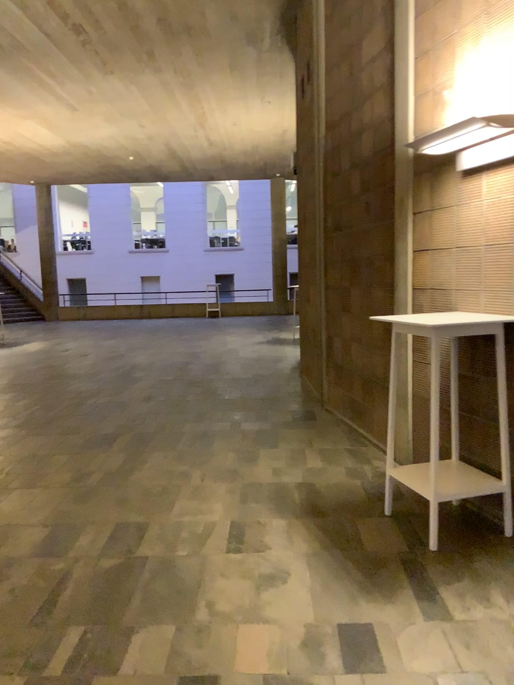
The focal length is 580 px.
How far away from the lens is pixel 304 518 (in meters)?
3.37

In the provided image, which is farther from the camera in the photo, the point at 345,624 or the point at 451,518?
the point at 451,518

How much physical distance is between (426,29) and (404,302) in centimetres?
176

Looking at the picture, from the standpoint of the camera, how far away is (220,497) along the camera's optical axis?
3723 mm

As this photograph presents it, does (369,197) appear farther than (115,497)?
Yes

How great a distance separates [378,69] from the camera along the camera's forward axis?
14.3ft

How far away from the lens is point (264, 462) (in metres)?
4.41

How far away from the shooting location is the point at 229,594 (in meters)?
2.61

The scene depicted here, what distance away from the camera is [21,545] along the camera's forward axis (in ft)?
10.2

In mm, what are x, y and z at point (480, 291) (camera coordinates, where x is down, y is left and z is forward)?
(-291, -1282, 3296)

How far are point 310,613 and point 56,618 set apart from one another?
3.54 feet

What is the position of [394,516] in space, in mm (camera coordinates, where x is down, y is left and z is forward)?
(1009, -798, 3359)

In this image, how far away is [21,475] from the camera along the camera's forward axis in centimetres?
418

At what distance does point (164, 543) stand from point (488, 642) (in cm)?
164

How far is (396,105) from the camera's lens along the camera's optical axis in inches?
156

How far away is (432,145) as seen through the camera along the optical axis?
3.13 meters

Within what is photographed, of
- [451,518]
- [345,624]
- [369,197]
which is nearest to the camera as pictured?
[345,624]

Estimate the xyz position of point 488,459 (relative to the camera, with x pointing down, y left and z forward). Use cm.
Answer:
(67, -133, 332)

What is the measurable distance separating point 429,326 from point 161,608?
1856 mm

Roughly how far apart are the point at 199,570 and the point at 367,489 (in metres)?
1.42

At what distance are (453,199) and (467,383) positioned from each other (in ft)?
3.64

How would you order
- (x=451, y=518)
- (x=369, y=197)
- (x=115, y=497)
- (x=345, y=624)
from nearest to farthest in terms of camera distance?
1. (x=345, y=624)
2. (x=451, y=518)
3. (x=115, y=497)
4. (x=369, y=197)
